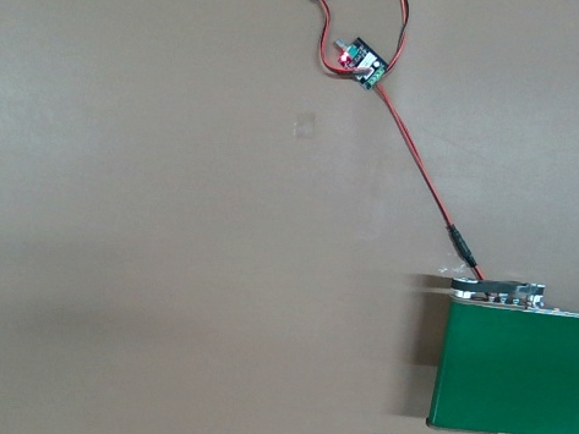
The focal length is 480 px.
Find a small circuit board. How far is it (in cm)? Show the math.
Position in the image: (358, 55)
Edge pixels: (339, 39), (379, 79)
Apparent size = √((379 - 339)² + (79 - 39)²) = 57 px
True size ≈ 6.4 cm
Distance = focal length · true size / apparent size = 480 · 6.4 / 57 = 53.9 cm
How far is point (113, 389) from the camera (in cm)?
60.3
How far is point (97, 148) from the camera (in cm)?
55.3
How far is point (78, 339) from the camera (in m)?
0.591
